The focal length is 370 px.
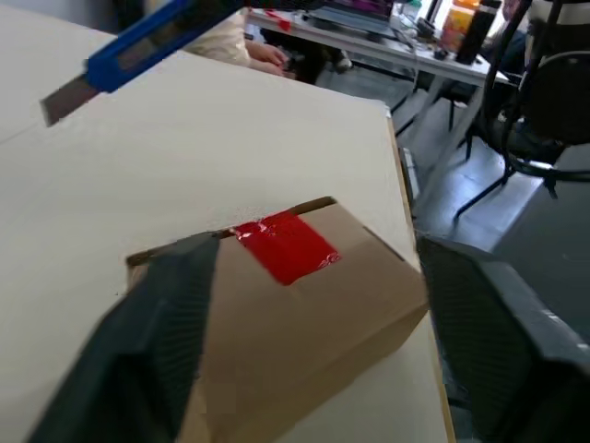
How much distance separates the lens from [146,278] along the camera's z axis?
0.073 meters

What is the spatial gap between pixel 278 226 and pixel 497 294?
0.169m

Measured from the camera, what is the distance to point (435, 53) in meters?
1.105

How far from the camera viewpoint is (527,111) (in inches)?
9.73

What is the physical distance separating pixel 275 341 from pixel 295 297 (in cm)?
2.9

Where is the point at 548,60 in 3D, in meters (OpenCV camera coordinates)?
(0.161, -0.103, 0.227)

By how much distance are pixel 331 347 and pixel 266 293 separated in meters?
0.042

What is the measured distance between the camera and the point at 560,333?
61mm

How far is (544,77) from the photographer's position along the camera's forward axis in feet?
0.757

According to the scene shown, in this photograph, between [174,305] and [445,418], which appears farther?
[445,418]

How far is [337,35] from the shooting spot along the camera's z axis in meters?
1.058

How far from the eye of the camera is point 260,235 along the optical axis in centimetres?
22.0

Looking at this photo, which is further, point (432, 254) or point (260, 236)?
point (260, 236)

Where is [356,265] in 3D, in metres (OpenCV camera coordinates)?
(0.036, 0.025, 0.214)

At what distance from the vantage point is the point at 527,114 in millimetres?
248

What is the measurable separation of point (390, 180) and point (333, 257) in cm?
26.2

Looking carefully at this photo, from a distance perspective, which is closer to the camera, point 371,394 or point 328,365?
point 328,365

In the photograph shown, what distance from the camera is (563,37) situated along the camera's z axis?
0.728 feet

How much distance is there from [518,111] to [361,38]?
93.9 cm

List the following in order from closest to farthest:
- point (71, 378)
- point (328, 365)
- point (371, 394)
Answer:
point (71, 378) → point (328, 365) → point (371, 394)

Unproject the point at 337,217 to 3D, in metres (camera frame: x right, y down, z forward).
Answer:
(0.030, -0.004, 0.250)

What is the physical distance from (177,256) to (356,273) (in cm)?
14.5

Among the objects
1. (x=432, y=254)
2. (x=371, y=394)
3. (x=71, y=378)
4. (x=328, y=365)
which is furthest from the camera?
(x=371, y=394)
